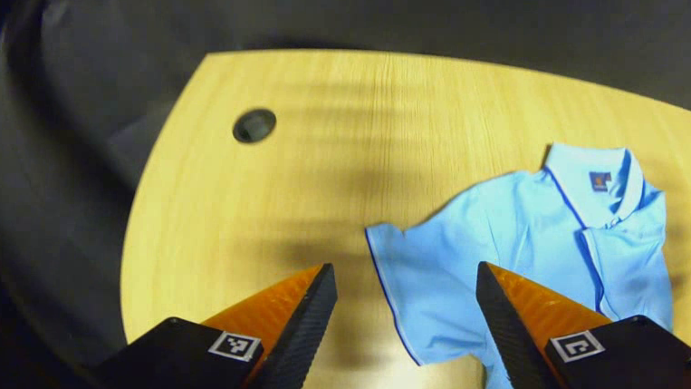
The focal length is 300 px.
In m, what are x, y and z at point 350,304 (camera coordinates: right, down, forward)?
(0.000, 0.111, 0.244)

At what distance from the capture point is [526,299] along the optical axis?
9.9cm

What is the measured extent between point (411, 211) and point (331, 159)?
0.340 ft

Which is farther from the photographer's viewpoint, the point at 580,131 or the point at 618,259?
the point at 580,131

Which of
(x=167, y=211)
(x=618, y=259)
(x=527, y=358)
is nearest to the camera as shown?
(x=527, y=358)

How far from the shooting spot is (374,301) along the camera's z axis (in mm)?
243

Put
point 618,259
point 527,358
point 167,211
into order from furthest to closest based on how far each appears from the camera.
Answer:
point 167,211, point 618,259, point 527,358

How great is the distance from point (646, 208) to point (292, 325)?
0.400m

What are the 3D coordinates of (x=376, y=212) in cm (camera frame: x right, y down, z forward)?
(2.9, 2.0, 27.9)

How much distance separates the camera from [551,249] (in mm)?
235

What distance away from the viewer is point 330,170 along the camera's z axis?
299 millimetres

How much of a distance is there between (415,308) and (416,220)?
0.312ft

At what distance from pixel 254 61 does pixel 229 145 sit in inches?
6.43

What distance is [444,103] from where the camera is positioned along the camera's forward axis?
327mm

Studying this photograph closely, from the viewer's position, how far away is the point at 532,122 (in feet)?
1.010

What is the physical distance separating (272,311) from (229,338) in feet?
0.096

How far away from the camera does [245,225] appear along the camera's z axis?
0.283m

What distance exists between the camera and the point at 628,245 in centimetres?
20.3

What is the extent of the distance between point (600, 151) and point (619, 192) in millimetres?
71

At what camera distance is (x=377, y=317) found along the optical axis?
0.775 feet

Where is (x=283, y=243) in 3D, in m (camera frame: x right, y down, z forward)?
(-0.061, 0.053, 0.272)

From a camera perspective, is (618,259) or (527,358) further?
(618,259)

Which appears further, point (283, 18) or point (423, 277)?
point (283, 18)
